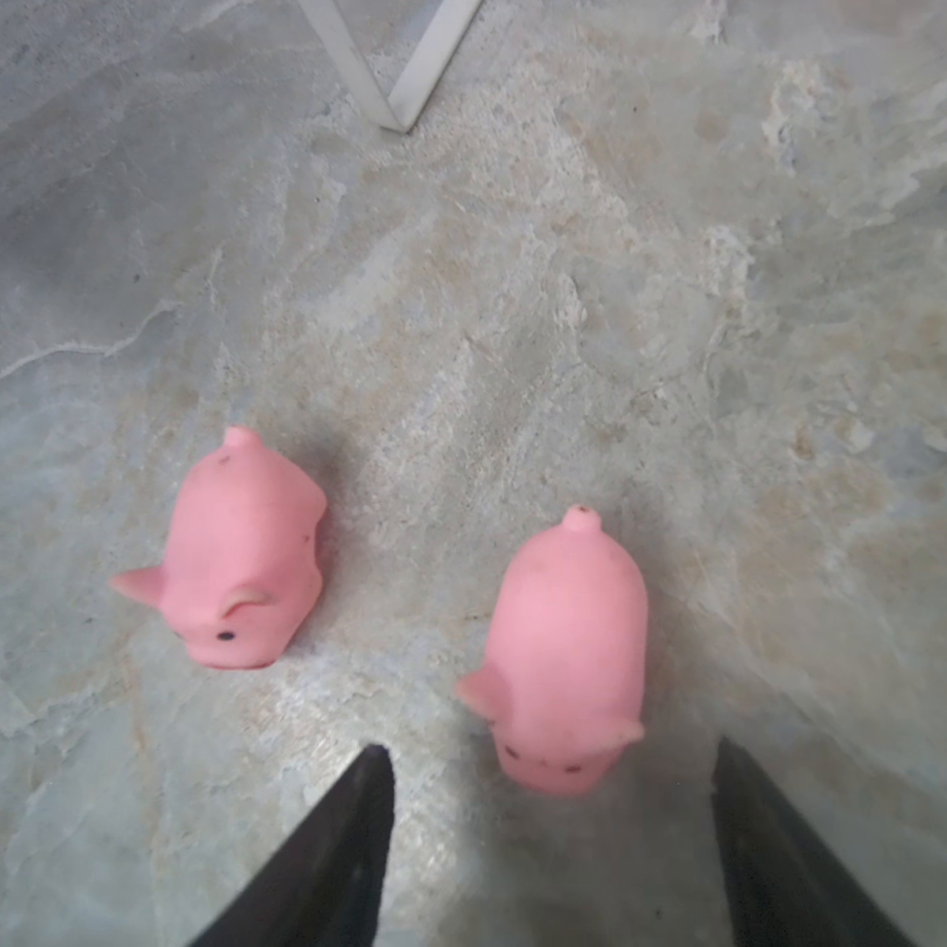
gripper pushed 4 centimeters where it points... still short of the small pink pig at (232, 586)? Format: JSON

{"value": false}

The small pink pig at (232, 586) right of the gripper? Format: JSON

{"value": false}

